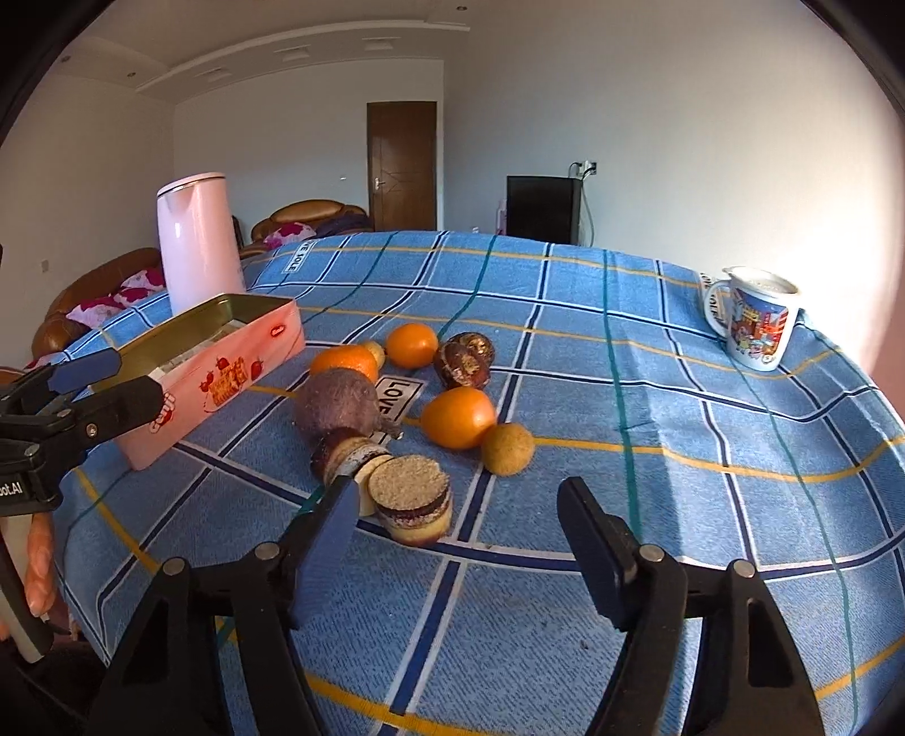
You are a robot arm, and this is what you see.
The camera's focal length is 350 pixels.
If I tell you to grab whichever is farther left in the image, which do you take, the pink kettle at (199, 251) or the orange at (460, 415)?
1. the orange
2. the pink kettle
2. the pink kettle
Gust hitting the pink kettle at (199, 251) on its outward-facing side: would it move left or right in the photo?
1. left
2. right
2. right
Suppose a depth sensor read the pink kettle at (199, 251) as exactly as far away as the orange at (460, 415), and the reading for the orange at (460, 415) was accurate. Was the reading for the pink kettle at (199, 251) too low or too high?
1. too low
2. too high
1. too low
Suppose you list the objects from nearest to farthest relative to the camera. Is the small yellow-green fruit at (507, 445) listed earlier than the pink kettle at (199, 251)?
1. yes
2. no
1. yes
